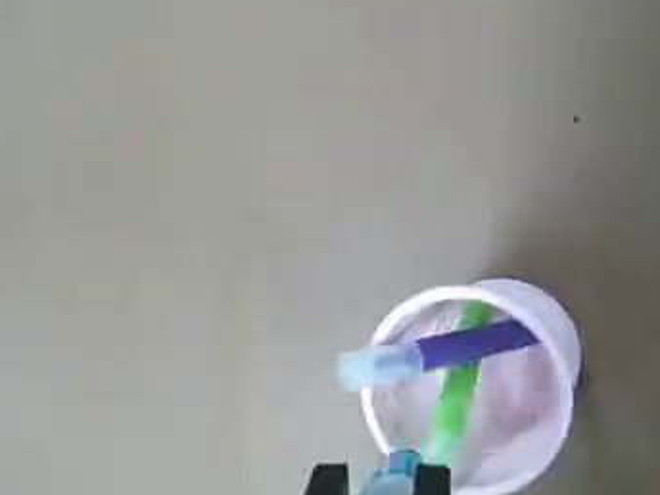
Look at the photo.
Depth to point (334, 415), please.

0.43 m.

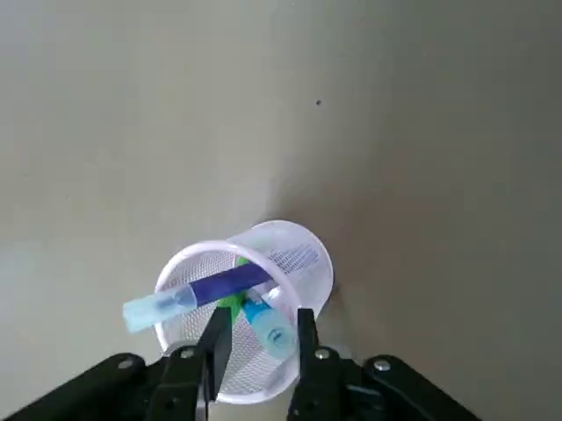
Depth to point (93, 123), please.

0.30 m.

